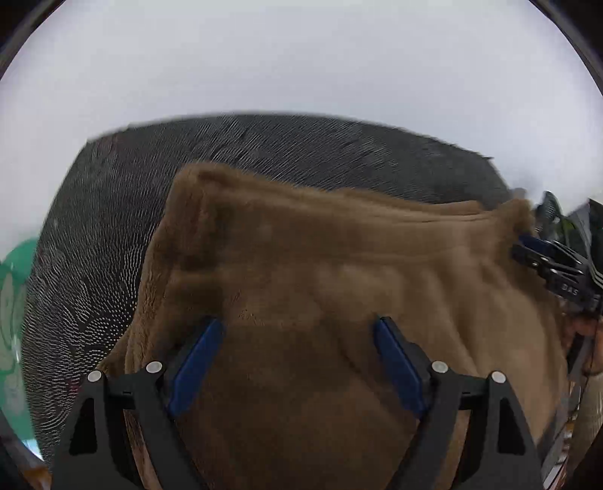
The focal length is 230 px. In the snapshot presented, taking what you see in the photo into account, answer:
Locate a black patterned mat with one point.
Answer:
(94, 241)

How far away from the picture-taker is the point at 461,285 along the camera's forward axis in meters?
0.142

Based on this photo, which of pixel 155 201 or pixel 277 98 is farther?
pixel 277 98

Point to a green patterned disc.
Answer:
(11, 287)

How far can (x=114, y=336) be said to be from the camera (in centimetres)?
12.2

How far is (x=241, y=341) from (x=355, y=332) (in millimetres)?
59

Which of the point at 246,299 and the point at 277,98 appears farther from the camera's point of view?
the point at 277,98

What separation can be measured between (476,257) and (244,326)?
0.628 ft

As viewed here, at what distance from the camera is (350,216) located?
0.464 feet

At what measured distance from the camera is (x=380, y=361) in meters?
0.110

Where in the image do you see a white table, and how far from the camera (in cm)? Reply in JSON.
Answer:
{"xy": [302, 68], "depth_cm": 20.6}

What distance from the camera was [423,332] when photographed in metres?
0.121

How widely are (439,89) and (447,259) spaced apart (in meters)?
0.288

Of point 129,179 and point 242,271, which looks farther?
point 129,179

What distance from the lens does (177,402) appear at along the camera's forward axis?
0.185 feet

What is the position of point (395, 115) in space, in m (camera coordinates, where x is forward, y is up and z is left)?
(0.282, 0.212, -0.144)

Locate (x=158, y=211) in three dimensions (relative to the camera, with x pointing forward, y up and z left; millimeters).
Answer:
(173, 40, 122)

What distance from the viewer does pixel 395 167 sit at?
237 mm

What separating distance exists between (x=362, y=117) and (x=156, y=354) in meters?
0.349

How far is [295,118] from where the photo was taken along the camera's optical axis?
0.831 ft

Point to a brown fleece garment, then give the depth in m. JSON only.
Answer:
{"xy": [339, 271], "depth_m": 0.131}
